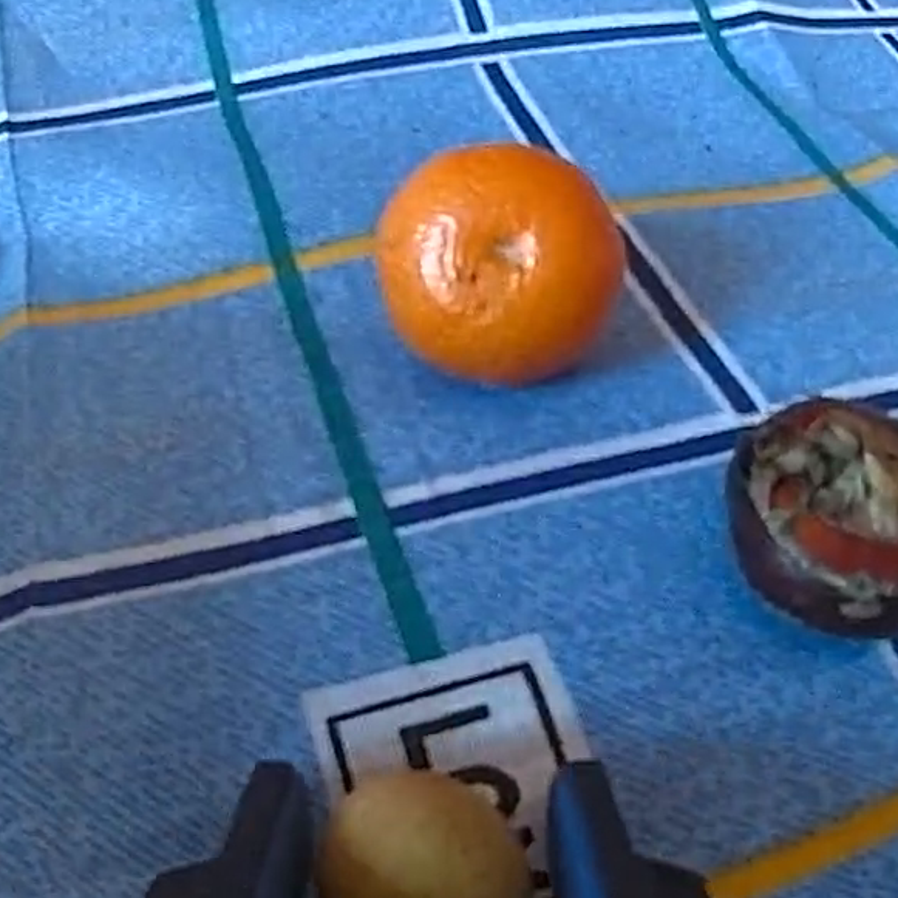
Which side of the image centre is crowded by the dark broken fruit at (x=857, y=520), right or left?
Right
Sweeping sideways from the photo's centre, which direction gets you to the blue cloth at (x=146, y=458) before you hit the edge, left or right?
Left
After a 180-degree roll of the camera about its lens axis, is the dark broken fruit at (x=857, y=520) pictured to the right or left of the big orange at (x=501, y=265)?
Left
